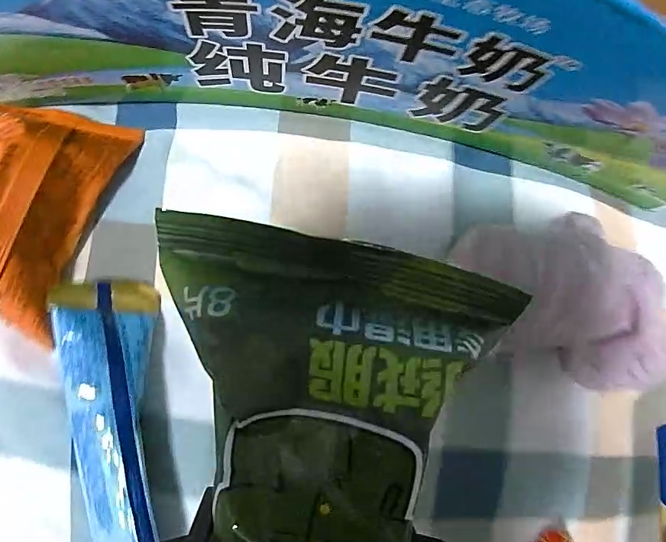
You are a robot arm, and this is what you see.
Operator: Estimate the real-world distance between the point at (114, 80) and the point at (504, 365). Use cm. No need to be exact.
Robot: 18
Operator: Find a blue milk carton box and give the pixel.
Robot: (370, 56)
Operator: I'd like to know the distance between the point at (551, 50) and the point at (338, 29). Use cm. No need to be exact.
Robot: 6
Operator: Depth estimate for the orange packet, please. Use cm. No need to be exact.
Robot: 15
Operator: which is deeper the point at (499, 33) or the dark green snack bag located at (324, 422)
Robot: point at (499, 33)
